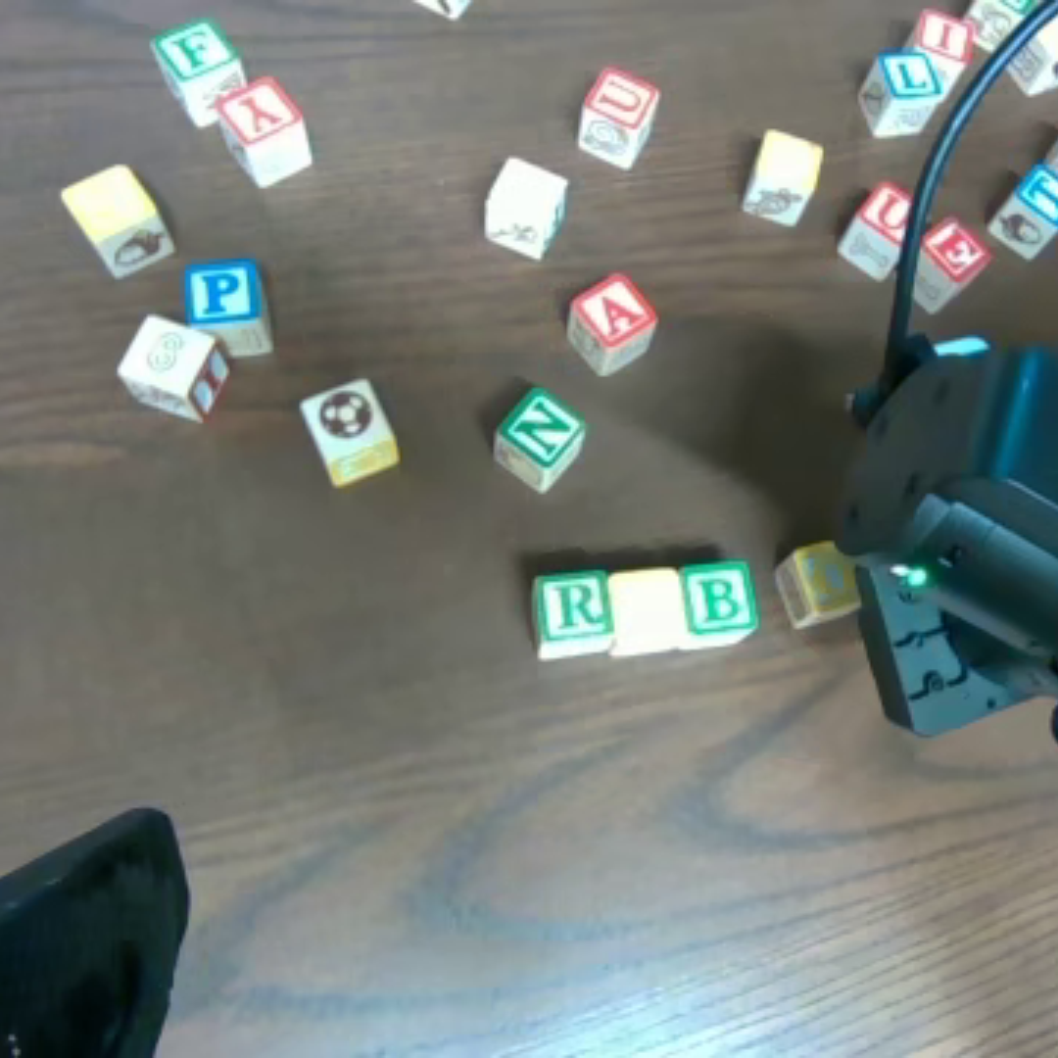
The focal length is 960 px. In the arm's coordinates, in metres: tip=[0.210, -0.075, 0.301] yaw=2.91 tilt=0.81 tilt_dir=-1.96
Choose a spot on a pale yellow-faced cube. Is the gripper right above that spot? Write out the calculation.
Pale yellow-faced cube: pixel (107, 201)
Spot straight below the gripper: (503, 866)
Error right in the image ~ -0.190 m
Error up in the image ~ 0.270 m
Image right, in the arm's axes = (cos(yaw), sin(yaw)) = (cos(2.91), sin(2.91)) = (-0.973, 0.230)
Image up, in the arm's axes = (-sin(yaw), cos(yaw)) = (-0.230, -0.973)
Move = error right * image right + error up * image up = -0.190 * (-0.973, 0.230) + 0.270 * (-0.230, -0.973) = (0.123, -0.306) m
New position = tip + move = (0.210, -0.075) + (0.123, -0.306) = (0.333, -0.381) m
Length of the move = sqrt(0.123**2 + (-0.306)**2) = 0.330 m
Lined up (within 0.02 m)? 0.330 >= 0.02, so no
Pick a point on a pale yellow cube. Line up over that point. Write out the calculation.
Pale yellow cube: pixel (648, 589)
Spot straight below the gripper: (503, 866)
Error right in the image ~ 0.050 m
Error up in the image ~ 0.107 m
Image right, in the arm's axes = (cos(yaw), sin(yaw)) = (cos(2.91), sin(2.91)) = (-0.973, 0.230)
Image up, in the arm's axes = (-sin(yaw), cos(yaw)) = (-0.230, -0.973)
Move = error right * image right + error up * image up = 0.050 * (-0.973, 0.230) + 0.107 * (-0.230, -0.973) = (-0.073, -0.093) m
New position = tip + move = (0.210, -0.075) + (-0.073, -0.093) = (0.137, -0.168) m
Length of the move = sqrt((-0.073)**2 + (-0.093)**2) = 0.118 m
Already lined up (within 0.02 m)? 0.118 >= 0.02, so no
